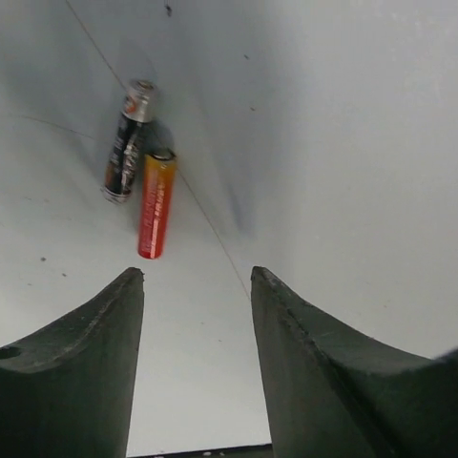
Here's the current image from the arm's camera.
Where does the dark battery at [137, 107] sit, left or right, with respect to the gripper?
left
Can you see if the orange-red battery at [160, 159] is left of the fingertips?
Yes
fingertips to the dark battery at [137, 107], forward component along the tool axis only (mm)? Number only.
24
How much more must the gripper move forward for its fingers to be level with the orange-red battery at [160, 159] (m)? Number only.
0.021
